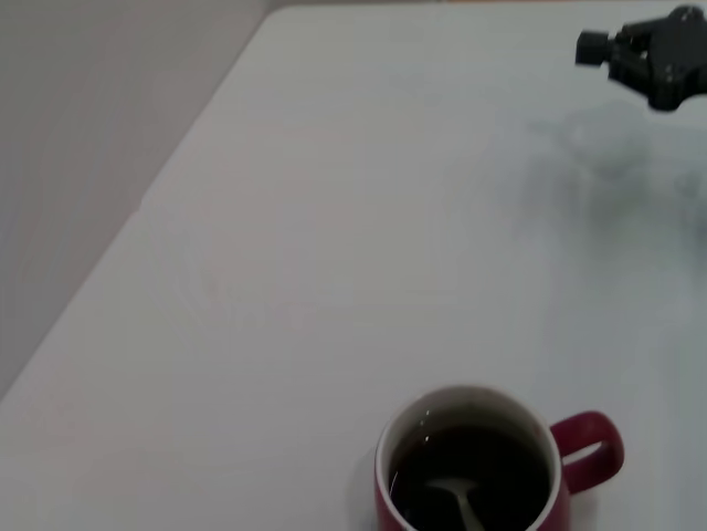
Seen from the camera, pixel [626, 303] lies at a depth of 0.447 m.
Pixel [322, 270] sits 0.514 m from the camera.
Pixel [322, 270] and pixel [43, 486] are 0.236 m apart.
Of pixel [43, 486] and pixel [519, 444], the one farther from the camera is pixel [43, 486].
